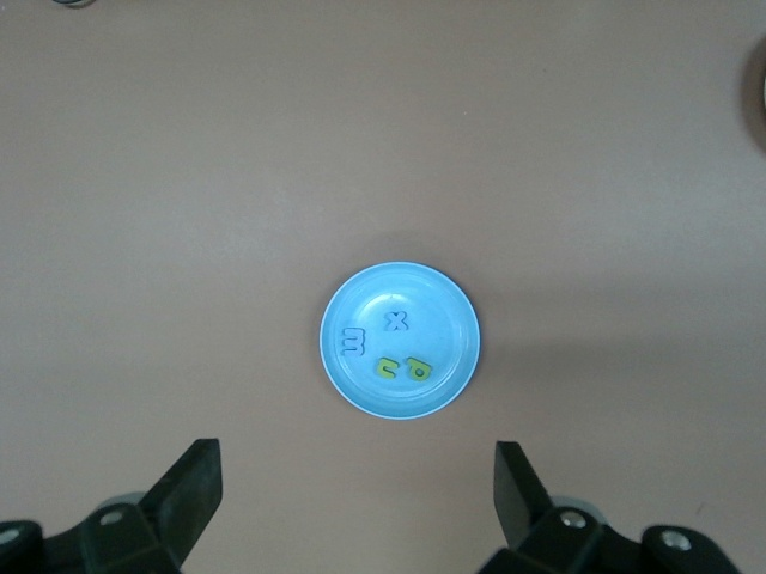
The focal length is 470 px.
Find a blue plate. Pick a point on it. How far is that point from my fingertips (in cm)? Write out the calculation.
Where the fingertips would meet: pixel (357, 467), depth ≈ 16.4 cm
Blue plate: pixel (400, 325), depth ≈ 59.9 cm
Forward = object depth − fingertip depth = 59.9 − 16.4 = 43.5 cm
Right of the fingertips ≈ 2.8 cm
Down from the fingertips ≈ -1.9 cm
Distance = √(forward² + right² + down²) = √(43.5² + 2.8² + (-1.9)²) = 43.6 cm
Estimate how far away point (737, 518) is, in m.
0.60
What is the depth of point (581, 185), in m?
0.58
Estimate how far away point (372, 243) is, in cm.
59.7
